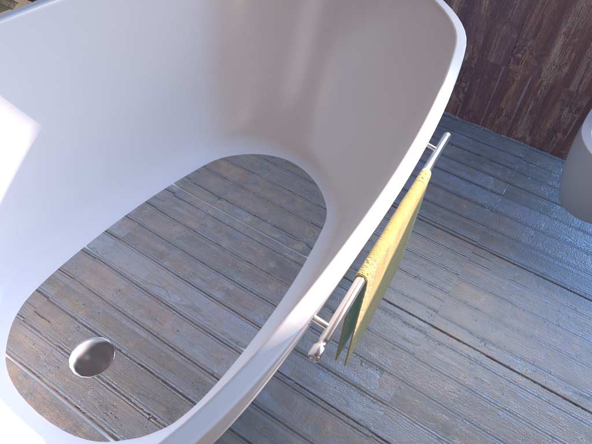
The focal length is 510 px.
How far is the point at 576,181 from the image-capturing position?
170 centimetres

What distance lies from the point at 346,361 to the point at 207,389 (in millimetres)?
416

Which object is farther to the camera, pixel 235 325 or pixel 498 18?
pixel 498 18

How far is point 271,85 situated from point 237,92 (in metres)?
0.14

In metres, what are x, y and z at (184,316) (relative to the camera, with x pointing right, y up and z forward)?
(-0.33, -0.28, 1.53)

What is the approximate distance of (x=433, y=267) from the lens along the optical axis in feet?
5.63

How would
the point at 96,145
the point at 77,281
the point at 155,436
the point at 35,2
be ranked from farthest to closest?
the point at 96,145, the point at 77,281, the point at 35,2, the point at 155,436

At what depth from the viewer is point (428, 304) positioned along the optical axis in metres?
1.61

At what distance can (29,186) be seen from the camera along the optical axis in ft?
5.10

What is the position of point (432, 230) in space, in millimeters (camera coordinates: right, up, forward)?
(486, -30, 1829)

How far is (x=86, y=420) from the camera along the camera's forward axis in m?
1.32

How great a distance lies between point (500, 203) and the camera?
1.94 m

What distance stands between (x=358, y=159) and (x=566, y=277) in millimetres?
812

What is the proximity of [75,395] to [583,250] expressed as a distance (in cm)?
170

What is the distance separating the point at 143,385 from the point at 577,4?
1.88 meters

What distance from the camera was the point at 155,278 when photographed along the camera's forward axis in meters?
1.62

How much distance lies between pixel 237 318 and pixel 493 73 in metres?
1.44

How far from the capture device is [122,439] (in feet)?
4.23

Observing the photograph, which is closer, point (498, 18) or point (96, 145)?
point (96, 145)

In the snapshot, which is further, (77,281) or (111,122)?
(111,122)

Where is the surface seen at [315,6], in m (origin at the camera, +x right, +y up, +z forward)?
(0.07, 0.80, 1.89)

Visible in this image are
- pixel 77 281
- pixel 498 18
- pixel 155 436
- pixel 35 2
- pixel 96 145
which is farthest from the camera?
pixel 498 18

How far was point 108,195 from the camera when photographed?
5.82 feet
